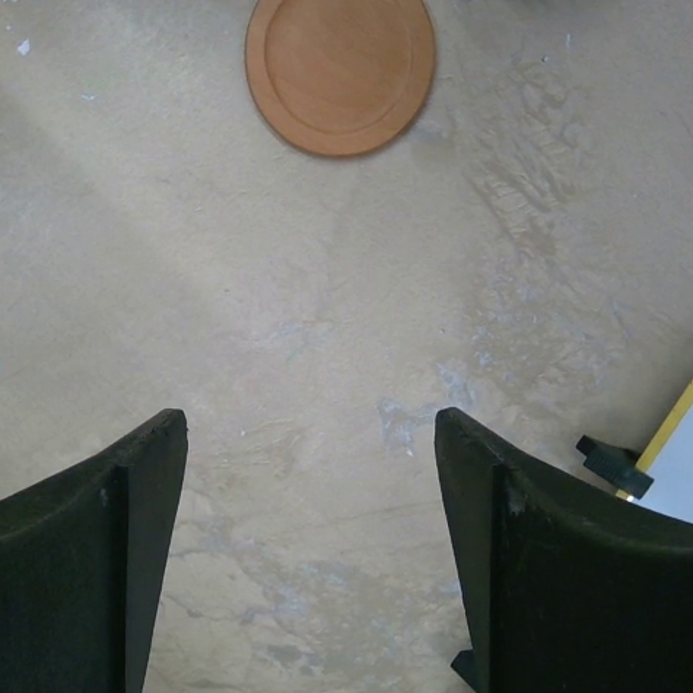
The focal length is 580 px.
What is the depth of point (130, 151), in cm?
28.8
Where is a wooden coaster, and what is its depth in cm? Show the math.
Position in the image: (339, 69)
Edges: (248, 78), (431, 78)
Apparent size = 431 - 248 = 183 px
True size: about 8.7 cm
Distance = focal length * true size / apparent size = 580 * 8.7 / 183 = 27.6 cm
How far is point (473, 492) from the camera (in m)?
0.11
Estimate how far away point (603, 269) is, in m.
0.30
